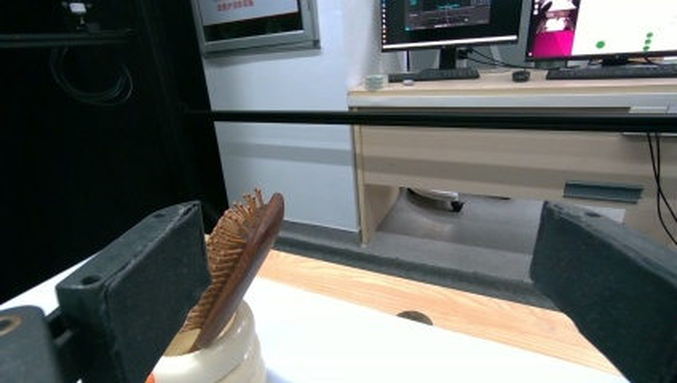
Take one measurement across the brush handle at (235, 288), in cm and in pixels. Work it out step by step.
Actual size ≈ 12.7 cm
Opposite edges: (204, 346), (284, 199)
Apparent size = √((284 − 204)² + (346 − 199)²) = 167 px
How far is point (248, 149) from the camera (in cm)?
173.7
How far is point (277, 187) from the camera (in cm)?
175.1
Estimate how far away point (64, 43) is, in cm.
117.3
